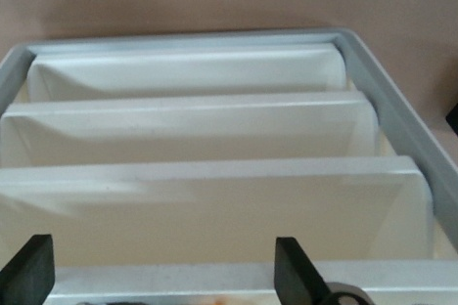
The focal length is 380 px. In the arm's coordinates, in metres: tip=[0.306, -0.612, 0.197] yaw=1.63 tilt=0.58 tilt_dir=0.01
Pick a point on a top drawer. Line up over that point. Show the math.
Top drawer: at (196, 278)
Where the gripper would land: (165, 256)
Error right in the image ≈ 0.013 m
Error up in the image ≈ -0.002 m
Image right, in the arm's axes = (cos(yaw), sin(yaw)) = (cos(1.63), sin(1.63)) = (-0.059, 0.998)
Image up, in the arm's axes = (-sin(yaw), cos(yaw)) = (-0.998, -0.059)
Move = error right × image right + error up × image up = 0.013 × (-0.059, 0.998) + (-0.002) × (-0.998, -0.059) = (0.001, 0.013) m
Target = tip + move = (0.306, -0.612) + (0.001, 0.013) = (0.307, -0.599) m
Distance to move = √(0.001² + 0.013²) = 0.013 m
Lined up already (within 0.02 m)? 0.013 < 0.02, so yes
